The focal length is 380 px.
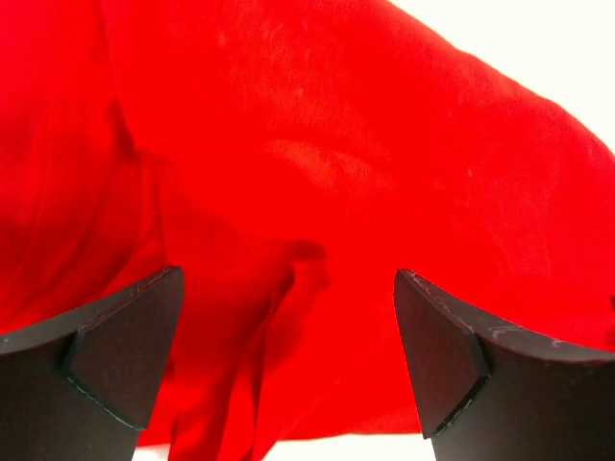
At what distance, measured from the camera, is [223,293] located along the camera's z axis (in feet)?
0.594

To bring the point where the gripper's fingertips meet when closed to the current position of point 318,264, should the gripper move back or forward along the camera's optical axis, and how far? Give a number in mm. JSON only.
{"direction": "forward", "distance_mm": 43}

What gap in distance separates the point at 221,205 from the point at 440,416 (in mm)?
115

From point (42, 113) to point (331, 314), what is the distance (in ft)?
0.508

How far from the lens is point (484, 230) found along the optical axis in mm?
223

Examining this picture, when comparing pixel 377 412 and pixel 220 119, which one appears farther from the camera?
pixel 377 412

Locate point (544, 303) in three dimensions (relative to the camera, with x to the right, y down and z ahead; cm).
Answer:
(17.7, 5.0, 27.1)

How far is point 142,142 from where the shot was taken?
146 mm

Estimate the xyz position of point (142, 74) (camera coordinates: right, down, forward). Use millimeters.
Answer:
(-59, -60, 140)

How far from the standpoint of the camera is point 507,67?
0.642ft

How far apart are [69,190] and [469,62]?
187 mm

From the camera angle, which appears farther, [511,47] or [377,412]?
[377,412]

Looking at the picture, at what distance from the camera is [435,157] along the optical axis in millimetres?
197

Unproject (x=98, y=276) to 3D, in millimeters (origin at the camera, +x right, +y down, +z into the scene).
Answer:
(-86, 18, 160)

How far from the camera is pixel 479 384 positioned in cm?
7.7

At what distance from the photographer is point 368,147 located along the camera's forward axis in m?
0.181

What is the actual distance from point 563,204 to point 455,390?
215 mm

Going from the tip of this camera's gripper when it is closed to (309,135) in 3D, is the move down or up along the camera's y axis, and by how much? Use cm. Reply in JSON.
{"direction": "up", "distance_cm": 6.0}

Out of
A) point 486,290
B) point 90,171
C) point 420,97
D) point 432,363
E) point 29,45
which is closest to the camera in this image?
point 432,363

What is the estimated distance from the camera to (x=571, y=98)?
0.723ft

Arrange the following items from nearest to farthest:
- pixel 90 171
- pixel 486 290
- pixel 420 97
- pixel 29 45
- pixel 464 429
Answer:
pixel 464 429, pixel 29 45, pixel 90 171, pixel 420 97, pixel 486 290

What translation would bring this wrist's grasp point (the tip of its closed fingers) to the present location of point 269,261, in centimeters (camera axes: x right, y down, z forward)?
(-0.9, -0.3, 3.3)

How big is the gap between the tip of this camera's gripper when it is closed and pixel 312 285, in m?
0.048

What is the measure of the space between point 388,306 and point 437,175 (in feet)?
0.254

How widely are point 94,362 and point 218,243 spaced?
8.8 centimetres

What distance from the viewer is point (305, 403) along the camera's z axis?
21.3cm

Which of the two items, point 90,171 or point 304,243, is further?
point 304,243
